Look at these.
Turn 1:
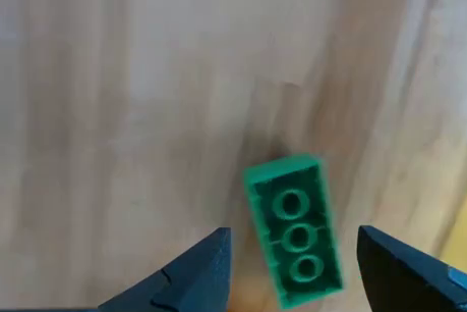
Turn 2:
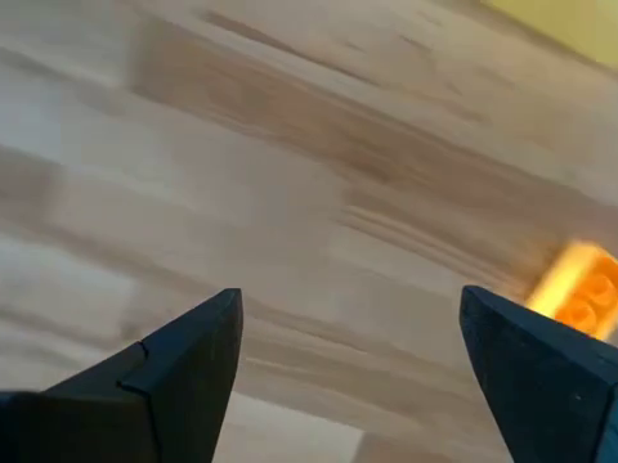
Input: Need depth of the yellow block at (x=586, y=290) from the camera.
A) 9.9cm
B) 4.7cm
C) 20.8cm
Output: C
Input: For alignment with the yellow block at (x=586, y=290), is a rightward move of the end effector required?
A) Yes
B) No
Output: A
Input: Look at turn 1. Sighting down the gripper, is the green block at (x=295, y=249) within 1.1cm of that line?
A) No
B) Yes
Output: A
